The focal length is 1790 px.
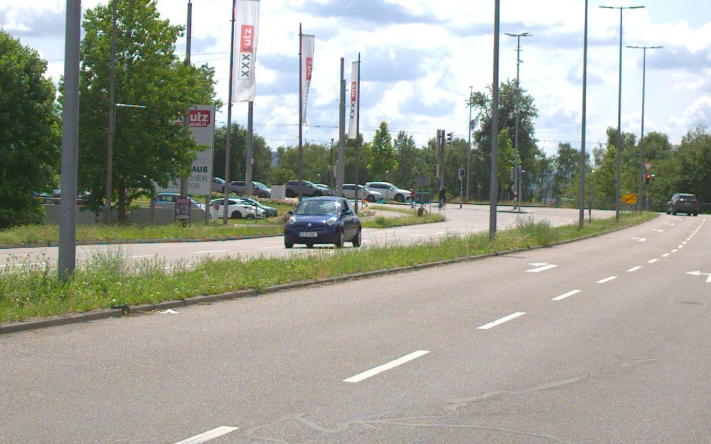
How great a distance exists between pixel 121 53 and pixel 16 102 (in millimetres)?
12511

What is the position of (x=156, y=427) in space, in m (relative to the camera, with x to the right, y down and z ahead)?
(-1.25, 1.28, 11.25)

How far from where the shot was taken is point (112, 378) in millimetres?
13644

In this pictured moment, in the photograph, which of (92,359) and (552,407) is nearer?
(552,407)

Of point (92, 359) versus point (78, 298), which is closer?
point (92, 359)

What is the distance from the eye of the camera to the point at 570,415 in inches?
515

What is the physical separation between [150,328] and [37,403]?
5903mm

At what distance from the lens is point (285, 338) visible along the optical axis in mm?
17542

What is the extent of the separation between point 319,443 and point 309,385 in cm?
288

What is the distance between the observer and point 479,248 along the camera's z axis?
4025 centimetres

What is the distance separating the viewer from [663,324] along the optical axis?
2211 centimetres

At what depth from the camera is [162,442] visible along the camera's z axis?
10.6 m

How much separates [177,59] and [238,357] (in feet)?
198

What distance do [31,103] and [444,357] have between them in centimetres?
4638

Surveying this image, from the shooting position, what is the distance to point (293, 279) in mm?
25379

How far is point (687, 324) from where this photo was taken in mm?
22289

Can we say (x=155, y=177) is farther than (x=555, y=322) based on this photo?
Yes

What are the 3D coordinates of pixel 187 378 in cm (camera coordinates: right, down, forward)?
(-129, 120, 1381)

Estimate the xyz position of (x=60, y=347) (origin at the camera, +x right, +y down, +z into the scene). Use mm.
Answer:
(-2543, 1076, 15398)

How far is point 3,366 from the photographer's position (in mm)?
13951

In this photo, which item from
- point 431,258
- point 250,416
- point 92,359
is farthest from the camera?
point 431,258

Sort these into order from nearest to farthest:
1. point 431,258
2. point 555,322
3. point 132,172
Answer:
1. point 555,322
2. point 431,258
3. point 132,172

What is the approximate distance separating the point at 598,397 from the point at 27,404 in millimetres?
4721
